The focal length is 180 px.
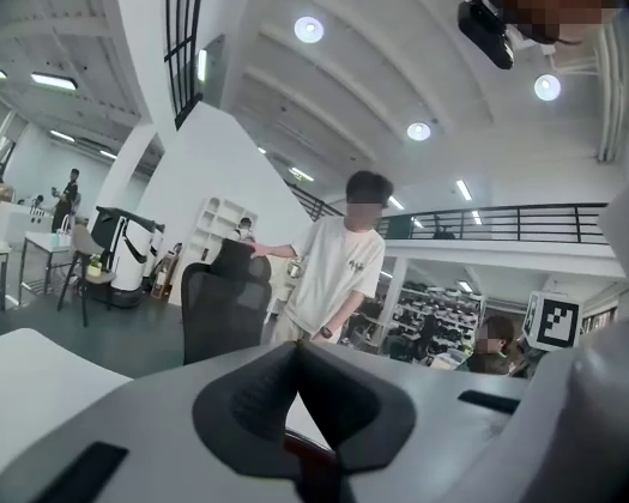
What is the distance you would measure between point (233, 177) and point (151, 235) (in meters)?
1.934

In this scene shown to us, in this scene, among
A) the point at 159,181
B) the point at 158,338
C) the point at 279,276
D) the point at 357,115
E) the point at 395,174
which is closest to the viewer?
the point at 158,338

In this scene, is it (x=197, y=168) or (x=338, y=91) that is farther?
(x=338, y=91)

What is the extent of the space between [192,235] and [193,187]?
2.939ft

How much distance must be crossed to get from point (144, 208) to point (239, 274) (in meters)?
3.234

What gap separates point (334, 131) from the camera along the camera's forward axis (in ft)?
18.071

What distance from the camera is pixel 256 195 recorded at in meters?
3.397

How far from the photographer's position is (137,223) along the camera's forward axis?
1447mm

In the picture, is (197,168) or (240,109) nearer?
(197,168)

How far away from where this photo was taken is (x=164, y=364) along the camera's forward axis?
1.091 metres

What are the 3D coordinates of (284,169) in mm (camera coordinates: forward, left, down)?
(8036, 1365, -3897)

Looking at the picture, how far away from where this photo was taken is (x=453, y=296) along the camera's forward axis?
330.9 centimetres

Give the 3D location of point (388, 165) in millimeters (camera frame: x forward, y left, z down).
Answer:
(6257, -2827, -3180)

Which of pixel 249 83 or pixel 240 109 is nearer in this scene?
pixel 249 83

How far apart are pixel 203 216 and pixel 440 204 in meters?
7.866

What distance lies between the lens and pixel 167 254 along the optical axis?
2200 millimetres

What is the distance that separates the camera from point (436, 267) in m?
4.305

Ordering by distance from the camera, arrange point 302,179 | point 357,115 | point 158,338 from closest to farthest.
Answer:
point 158,338
point 357,115
point 302,179

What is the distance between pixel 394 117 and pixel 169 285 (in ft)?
22.425

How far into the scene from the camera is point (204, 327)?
0.565 meters

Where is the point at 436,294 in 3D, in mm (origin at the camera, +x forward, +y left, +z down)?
(3626, -2709, 933)

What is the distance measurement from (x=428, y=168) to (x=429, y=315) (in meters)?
4.914

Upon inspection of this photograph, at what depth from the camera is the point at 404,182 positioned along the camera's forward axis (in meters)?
6.446
